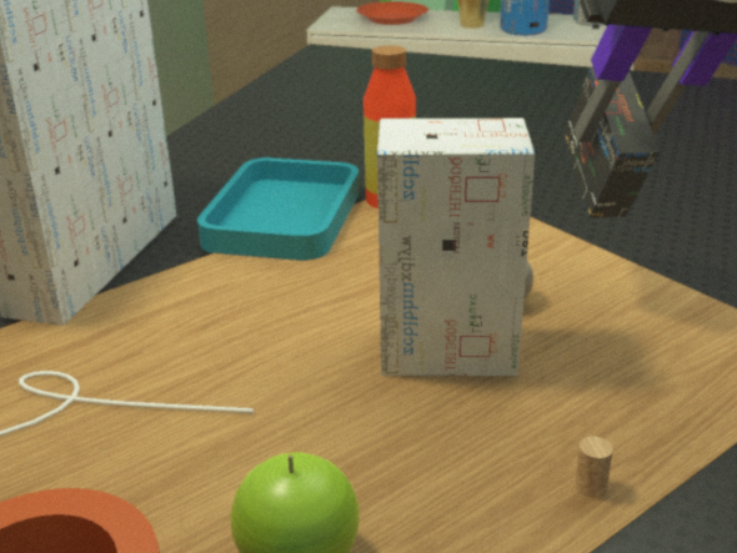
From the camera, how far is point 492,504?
1.667 ft

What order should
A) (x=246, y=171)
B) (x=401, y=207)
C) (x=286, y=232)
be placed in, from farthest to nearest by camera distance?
1. (x=246, y=171)
2. (x=286, y=232)
3. (x=401, y=207)

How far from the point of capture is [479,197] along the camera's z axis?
0.548 m

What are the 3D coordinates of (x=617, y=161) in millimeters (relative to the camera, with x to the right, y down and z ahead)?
(165, -76, 595)

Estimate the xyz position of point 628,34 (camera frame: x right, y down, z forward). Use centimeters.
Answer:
(15.8, -14.7, 54.4)

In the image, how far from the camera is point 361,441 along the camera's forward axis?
558 millimetres

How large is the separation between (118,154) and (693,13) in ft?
1.465

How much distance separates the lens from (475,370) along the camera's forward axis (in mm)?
612

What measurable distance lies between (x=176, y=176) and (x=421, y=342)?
427mm

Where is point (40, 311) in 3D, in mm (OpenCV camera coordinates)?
(-247, 26, 679)

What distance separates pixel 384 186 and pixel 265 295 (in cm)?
20.3

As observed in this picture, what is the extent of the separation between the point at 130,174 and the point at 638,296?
42.5 centimetres

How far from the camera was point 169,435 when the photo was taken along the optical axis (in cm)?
56.7

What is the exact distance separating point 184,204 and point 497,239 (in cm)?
40.5

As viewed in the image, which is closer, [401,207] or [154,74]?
[401,207]

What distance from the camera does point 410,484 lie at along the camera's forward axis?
1.718 ft

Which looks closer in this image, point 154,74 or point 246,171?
point 154,74

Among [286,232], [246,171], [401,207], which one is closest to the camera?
[401,207]

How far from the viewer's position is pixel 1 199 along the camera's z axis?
0.635 meters

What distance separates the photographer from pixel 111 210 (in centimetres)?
72.8

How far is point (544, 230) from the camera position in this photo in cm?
80.3

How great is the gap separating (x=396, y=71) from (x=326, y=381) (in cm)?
31.3
